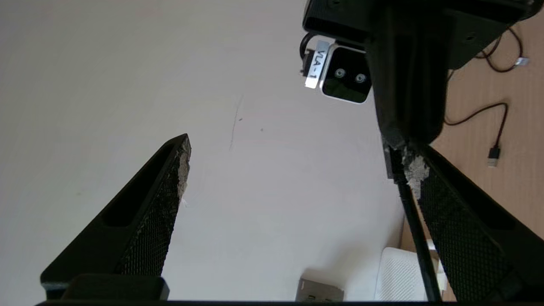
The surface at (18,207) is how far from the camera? Around 18 inches.
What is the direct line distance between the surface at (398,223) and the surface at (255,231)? Around 12 inches.
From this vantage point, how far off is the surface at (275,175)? Around 21 inches.
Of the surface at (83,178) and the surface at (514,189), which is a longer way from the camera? The surface at (83,178).
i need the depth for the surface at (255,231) Around 20 inches.
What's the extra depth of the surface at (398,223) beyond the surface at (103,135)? Around 3 inches.
